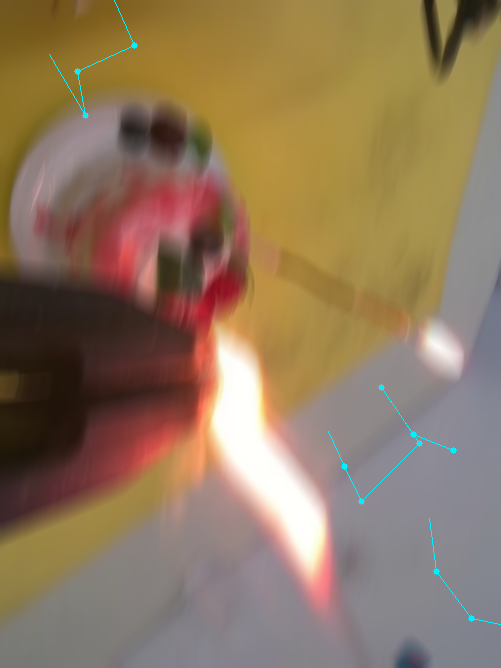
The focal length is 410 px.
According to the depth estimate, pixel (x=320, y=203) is 32.7 centimetres from the camera.
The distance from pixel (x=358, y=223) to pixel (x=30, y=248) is 27.4 centimetres.
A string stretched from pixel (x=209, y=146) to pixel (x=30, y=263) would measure 11.2 centimetres.
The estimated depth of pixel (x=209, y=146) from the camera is 22.4 centimetres.
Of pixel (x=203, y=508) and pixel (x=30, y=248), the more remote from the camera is pixel (x=203, y=508).
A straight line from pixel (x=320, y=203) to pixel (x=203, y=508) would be 36.4 centimetres long.
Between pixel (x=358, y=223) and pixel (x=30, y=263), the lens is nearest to pixel (x=30, y=263).
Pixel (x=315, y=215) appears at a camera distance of 32.9 centimetres.
